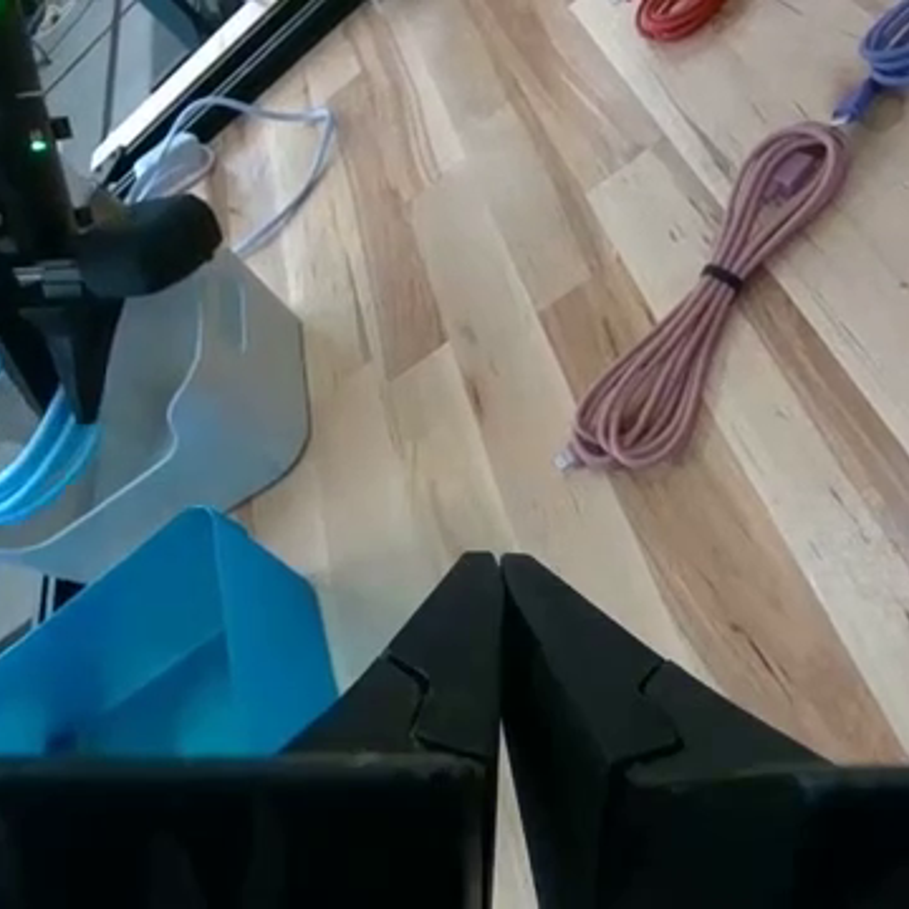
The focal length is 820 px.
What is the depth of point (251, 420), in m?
0.398
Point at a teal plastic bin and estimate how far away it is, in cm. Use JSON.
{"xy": [172, 667], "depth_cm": 41.3}
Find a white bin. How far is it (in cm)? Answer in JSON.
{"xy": [203, 417], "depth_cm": 37.8}
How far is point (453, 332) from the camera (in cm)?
40.2
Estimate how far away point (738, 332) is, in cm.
30.6
